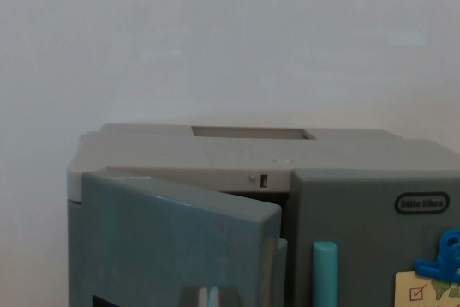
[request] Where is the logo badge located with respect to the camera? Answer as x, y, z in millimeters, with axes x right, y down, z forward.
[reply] 171, 50, 428
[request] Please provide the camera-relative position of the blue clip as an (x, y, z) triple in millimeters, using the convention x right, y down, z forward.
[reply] 189, 93, 426
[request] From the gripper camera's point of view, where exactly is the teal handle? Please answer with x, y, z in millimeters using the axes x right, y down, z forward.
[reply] 91, 121, 425
